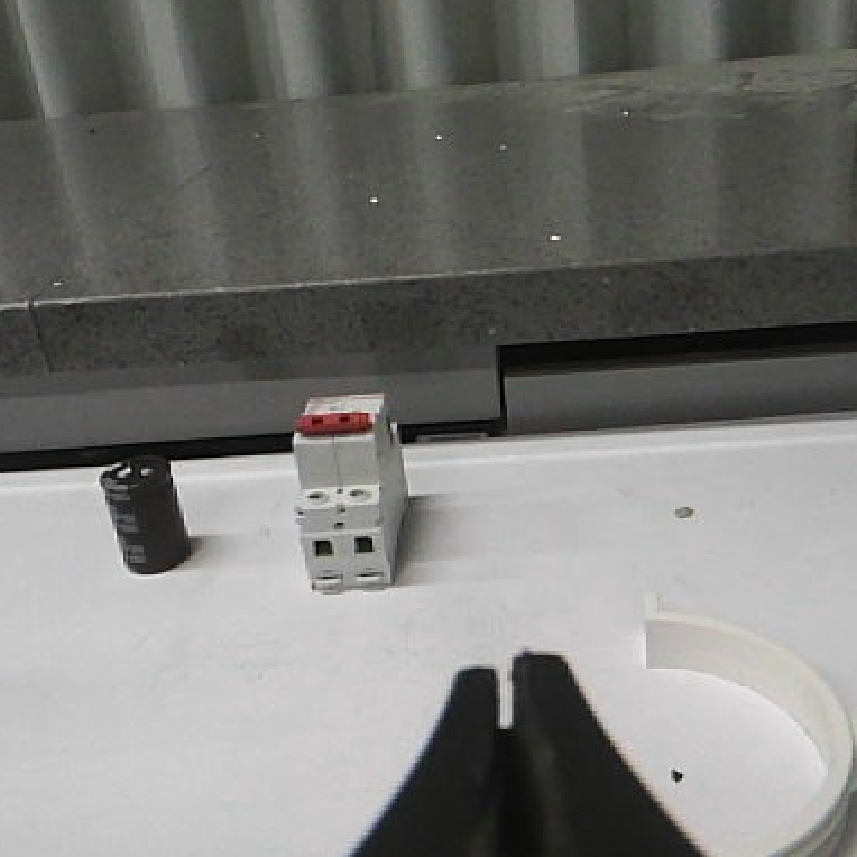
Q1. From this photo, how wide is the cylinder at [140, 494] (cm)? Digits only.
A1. 2.7

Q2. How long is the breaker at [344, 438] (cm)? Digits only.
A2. 8.3

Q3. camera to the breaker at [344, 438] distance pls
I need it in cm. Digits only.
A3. 46.2

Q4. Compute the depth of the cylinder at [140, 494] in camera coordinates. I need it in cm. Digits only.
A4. 48.7

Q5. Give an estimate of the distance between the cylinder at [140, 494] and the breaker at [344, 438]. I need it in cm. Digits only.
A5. 9.9

